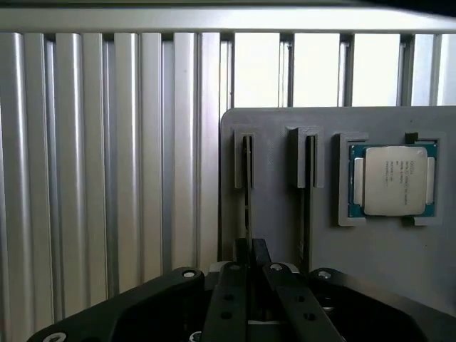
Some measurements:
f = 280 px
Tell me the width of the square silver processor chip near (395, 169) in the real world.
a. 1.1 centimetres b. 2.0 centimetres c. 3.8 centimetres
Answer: c
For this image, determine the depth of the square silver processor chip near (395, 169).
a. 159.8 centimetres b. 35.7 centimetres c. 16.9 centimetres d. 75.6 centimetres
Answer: c
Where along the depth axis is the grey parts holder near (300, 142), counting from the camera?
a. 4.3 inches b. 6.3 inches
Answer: b
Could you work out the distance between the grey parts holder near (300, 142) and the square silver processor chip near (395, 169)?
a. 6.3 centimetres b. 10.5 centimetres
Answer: a
